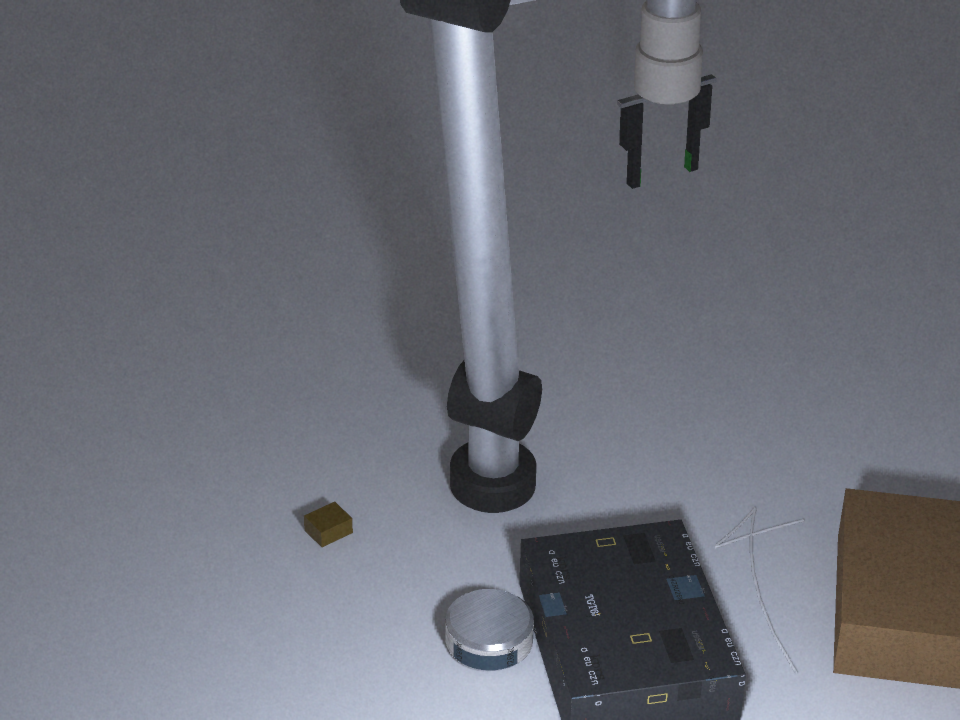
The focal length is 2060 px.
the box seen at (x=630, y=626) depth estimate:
6.4 feet
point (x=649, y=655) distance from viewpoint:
6.3 feet
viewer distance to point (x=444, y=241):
8.4 feet
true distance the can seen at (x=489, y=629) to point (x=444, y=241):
2.4 feet
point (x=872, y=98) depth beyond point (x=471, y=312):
2.8 feet
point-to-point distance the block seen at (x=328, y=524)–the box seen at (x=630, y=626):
1.2 feet
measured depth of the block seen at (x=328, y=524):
6.9 feet
